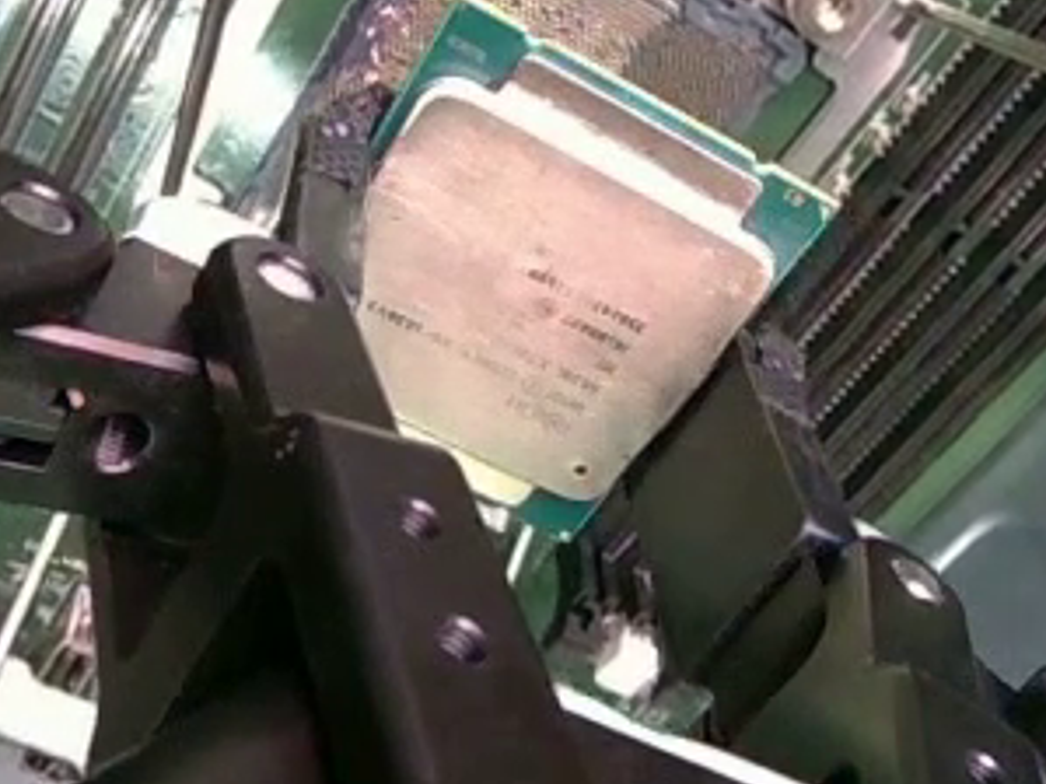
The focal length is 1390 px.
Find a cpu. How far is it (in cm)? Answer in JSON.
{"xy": [554, 260], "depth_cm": 14.6}
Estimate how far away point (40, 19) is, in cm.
16.8
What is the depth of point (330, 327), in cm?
10.9
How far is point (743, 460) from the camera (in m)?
0.14
